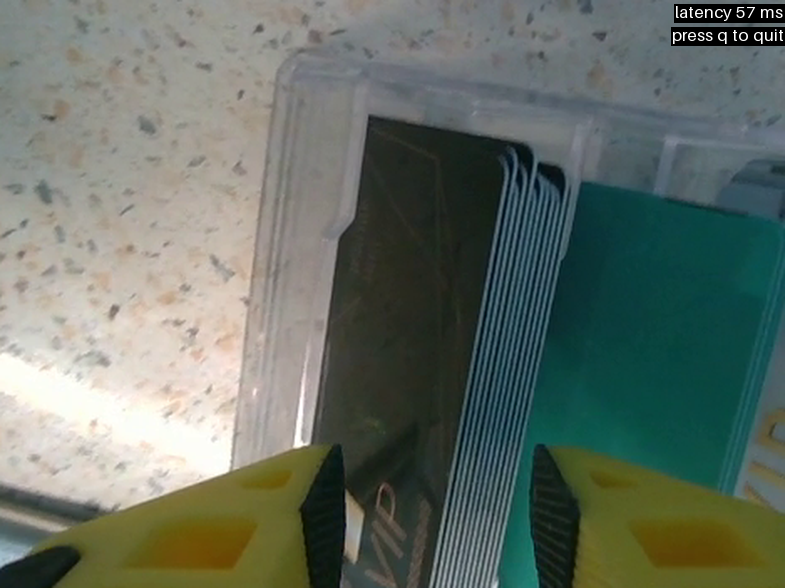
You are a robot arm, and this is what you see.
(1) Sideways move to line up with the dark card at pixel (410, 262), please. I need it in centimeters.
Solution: Left 0.4 cm
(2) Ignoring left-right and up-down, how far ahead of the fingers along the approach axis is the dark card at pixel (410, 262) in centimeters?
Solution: 2.4 cm
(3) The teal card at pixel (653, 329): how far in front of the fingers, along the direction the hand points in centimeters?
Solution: 2.0 cm
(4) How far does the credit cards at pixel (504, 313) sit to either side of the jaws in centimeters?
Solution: Right 0.9 cm
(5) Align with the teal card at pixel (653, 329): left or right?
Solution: Right
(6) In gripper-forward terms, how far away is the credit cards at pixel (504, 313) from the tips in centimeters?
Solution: 1.2 cm
